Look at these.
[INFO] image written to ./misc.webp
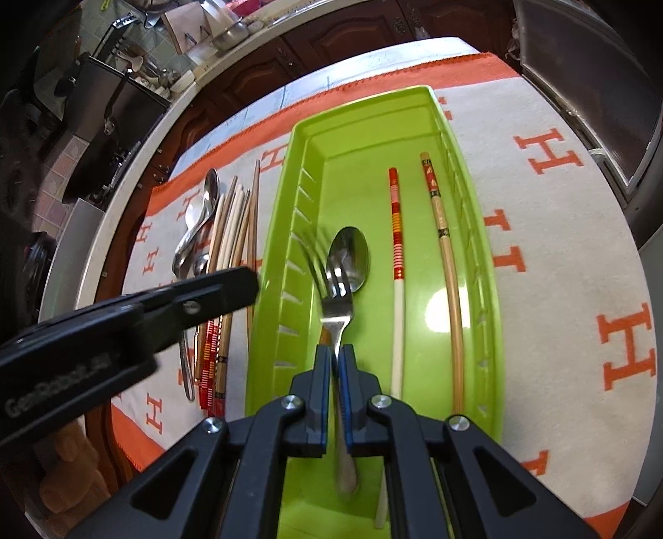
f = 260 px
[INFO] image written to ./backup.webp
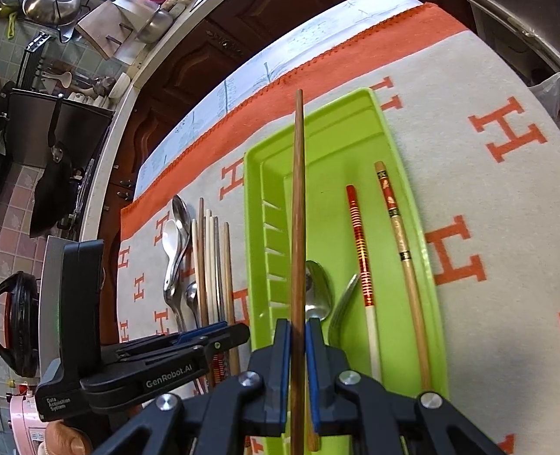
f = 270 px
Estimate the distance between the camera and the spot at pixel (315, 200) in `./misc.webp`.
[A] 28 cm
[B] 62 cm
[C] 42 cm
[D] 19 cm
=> [D] 19 cm
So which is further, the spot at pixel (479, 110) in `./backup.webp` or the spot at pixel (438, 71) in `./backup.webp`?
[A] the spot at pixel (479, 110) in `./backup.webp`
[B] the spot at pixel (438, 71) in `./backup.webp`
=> [B] the spot at pixel (438, 71) in `./backup.webp`
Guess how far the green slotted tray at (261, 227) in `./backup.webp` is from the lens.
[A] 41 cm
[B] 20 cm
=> [B] 20 cm
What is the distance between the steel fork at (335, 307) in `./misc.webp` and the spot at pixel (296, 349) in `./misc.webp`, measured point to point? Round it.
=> 4 cm
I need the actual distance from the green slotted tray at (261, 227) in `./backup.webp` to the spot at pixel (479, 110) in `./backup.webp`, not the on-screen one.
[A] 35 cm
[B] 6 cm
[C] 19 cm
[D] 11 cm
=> [C] 19 cm
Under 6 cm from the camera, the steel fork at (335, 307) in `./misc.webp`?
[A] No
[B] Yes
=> [A] No
